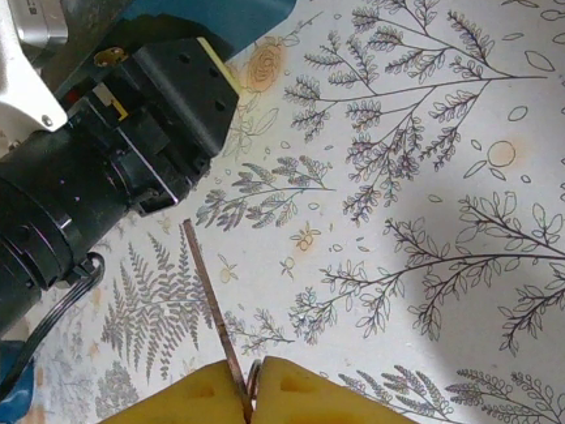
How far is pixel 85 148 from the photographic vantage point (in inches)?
8.52

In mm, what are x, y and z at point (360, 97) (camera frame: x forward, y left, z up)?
(220, -33, 49)

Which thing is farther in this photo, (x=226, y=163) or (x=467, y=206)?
(x=226, y=163)

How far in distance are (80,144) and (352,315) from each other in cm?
13.8

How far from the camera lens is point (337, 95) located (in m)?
0.231

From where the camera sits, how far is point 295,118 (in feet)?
0.819

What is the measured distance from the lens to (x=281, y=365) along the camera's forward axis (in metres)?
0.088

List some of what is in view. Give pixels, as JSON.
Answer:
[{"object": "thin coppery key", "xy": [212, 299]}]

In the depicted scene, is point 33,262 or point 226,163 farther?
point 226,163

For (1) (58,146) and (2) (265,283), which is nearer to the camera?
(1) (58,146)

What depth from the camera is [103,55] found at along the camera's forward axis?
0.785 ft

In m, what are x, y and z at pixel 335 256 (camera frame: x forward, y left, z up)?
(0.225, -0.023, -0.019)

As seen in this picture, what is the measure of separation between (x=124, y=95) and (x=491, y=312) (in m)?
0.171

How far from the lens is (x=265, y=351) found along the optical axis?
0.255 m

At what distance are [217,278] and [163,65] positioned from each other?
123 mm

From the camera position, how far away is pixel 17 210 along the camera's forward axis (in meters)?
0.191

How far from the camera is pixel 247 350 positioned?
0.265 meters
